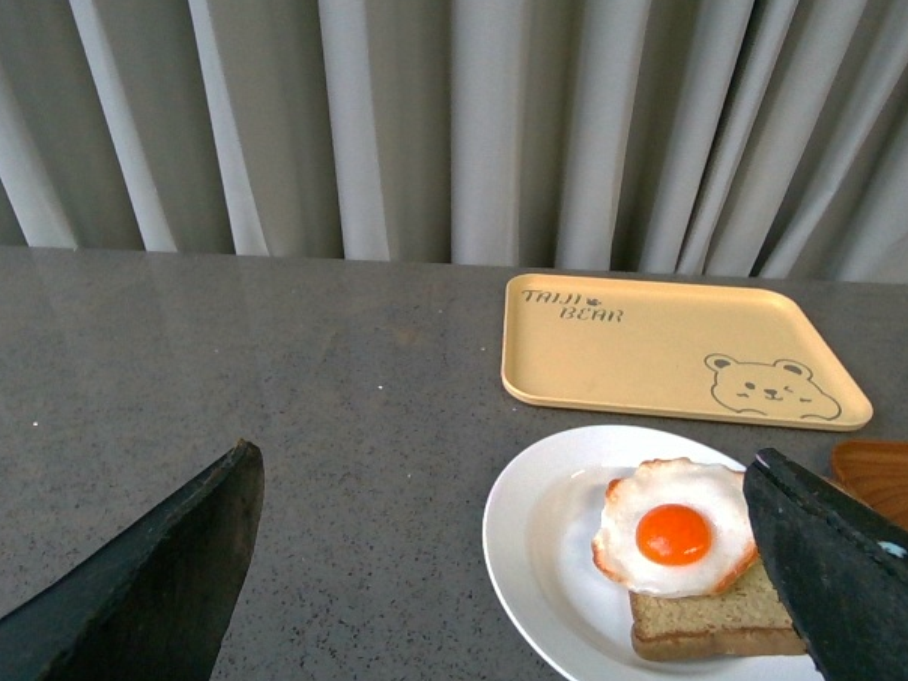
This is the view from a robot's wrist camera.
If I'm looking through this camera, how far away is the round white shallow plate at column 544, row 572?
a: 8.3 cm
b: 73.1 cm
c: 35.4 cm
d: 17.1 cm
c

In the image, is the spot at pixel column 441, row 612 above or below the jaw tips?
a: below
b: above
a

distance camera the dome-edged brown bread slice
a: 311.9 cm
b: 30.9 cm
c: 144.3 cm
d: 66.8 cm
b

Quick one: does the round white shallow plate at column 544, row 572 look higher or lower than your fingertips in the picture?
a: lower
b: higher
a

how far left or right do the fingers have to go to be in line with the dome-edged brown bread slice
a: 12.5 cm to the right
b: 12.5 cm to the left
a

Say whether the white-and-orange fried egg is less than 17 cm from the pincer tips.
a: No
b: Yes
a

